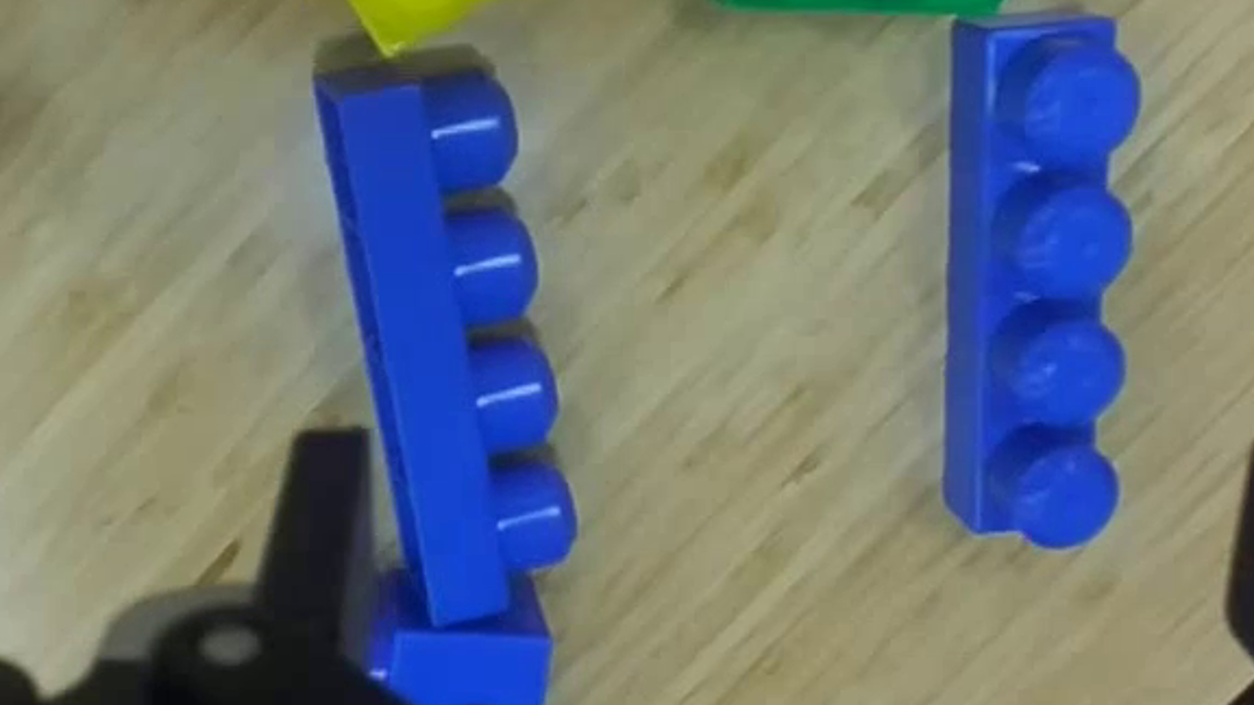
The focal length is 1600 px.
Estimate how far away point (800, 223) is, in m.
0.376
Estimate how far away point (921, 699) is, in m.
0.422
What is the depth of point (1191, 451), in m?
0.409
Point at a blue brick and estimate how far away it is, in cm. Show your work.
Pixel: (1046, 79)
Edges: (1036, 542), (1047, 14)
Apparent size = √((1047 − 1036)² + (542 − 14)²) = 528 px
Real size ≈ 12.0 cm
Distance from the camera = focal length × real size / apparent size = 1600 × 12.0 / 528 = 36.4 cm
